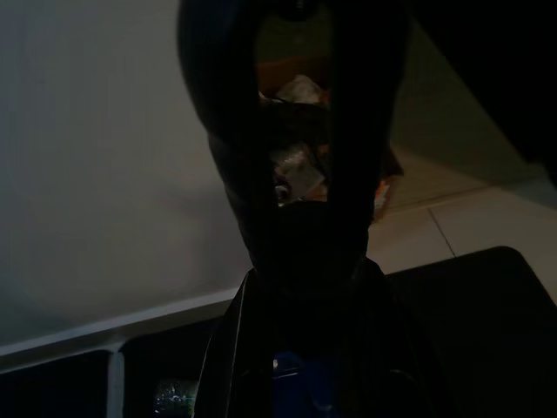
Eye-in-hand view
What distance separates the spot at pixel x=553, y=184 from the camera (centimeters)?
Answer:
96.6 cm.
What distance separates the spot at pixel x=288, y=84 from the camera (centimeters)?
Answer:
101.3 cm.
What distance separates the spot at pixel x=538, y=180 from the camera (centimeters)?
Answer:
97.9 cm.
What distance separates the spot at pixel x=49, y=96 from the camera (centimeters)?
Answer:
28.8 cm.
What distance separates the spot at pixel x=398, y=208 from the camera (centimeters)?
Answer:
97.6 cm.
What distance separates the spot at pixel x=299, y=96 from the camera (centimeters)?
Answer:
97.6 cm.
